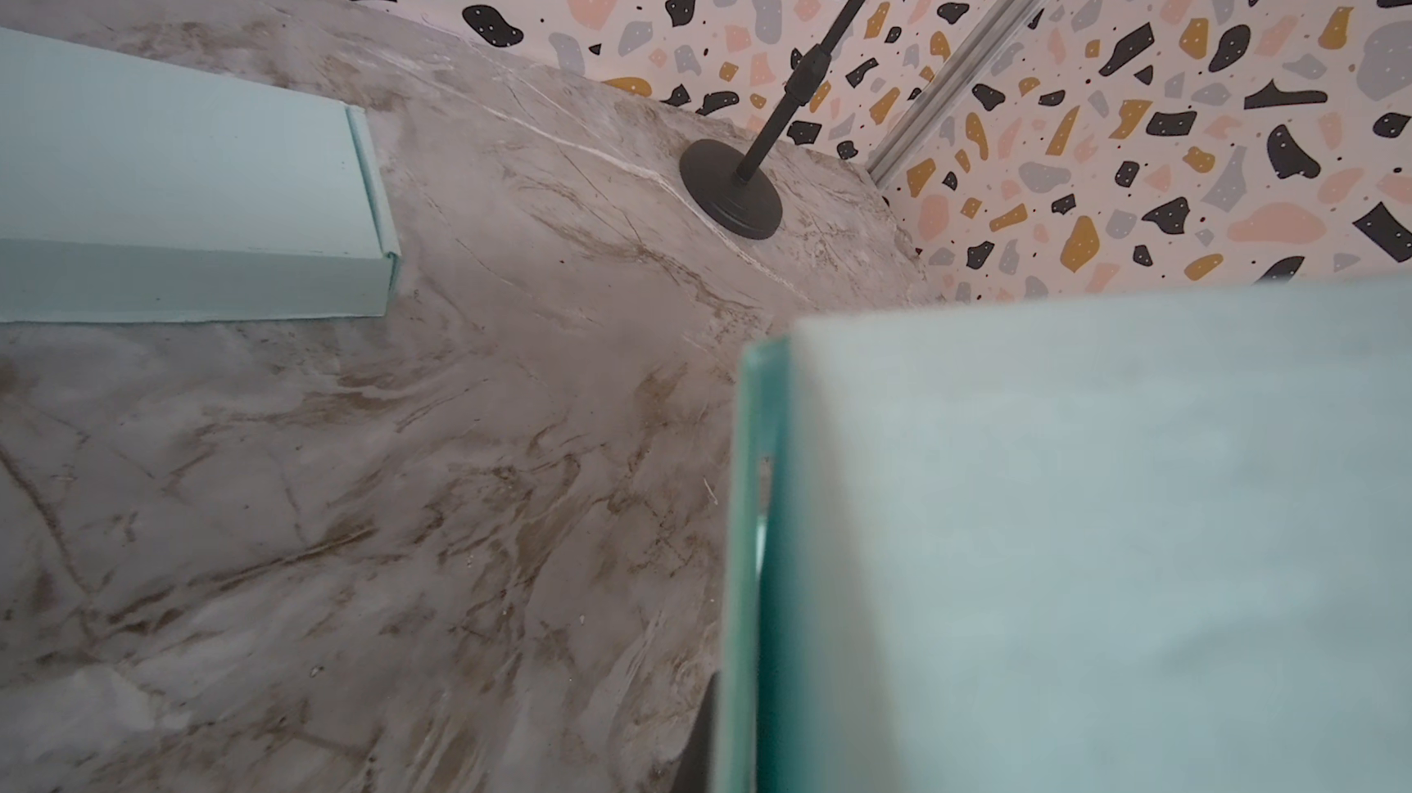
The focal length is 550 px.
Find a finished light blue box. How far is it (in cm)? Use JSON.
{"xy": [182, 192], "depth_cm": 22.9}
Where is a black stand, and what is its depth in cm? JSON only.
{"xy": [733, 192], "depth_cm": 53.3}
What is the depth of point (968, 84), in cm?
77.4
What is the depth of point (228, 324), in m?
0.251
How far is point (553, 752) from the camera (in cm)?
24.0
